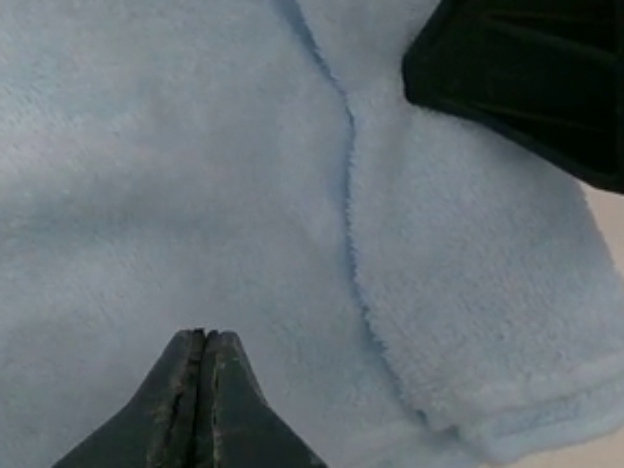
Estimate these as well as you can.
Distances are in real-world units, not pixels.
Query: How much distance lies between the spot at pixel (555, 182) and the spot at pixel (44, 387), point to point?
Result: 12.8 cm
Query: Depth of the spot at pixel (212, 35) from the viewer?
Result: 21.5 cm
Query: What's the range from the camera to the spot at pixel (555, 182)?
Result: 20.5 cm
